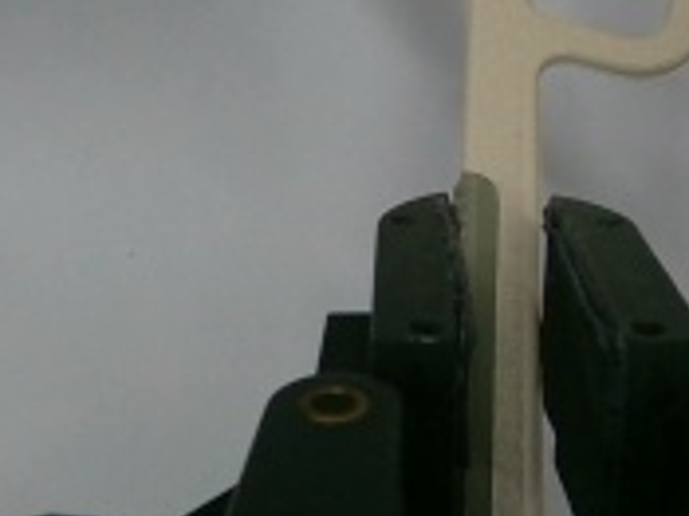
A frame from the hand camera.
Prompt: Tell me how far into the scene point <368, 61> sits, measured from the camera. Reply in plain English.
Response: Maybe 0.165 m.

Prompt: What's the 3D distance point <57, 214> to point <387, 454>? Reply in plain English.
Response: Just about 0.120 m.

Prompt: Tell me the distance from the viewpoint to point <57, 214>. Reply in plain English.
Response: Approximately 0.167 m.

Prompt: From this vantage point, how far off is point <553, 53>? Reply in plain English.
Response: 0.102 m from the camera.

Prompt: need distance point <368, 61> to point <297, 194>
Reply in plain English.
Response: It comes to 0.030 m.

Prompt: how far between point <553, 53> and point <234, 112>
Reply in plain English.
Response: 0.080 m

